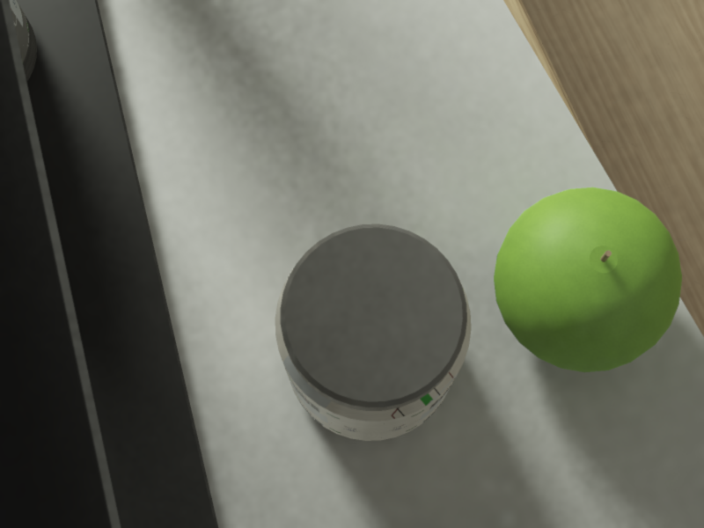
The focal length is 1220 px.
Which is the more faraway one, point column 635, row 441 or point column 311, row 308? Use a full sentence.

Between point column 635, row 441 and point column 311, row 308, the object deeper in the scene is point column 635, row 441.

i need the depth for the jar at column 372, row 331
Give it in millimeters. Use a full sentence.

The distance between the lens and the jar at column 372, row 331 is 468 mm.

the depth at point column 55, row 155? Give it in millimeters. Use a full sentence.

By my estimate, point column 55, row 155 is 585 mm from the camera.

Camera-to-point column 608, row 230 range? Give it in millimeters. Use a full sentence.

By my estimate, point column 608, row 230 is 511 mm from the camera.

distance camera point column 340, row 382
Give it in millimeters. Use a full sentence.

The photo places point column 340, row 382 at a depth of 463 mm.

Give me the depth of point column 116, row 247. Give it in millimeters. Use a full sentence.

Looking through the camera, point column 116, row 247 is about 574 mm away.

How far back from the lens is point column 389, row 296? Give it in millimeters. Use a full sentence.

The camera sees point column 389, row 296 at a depth of 471 mm.

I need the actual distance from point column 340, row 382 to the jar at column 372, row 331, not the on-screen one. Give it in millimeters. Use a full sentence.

A straight line from point column 340, row 382 to the jar at column 372, row 331 would be 23 mm long.

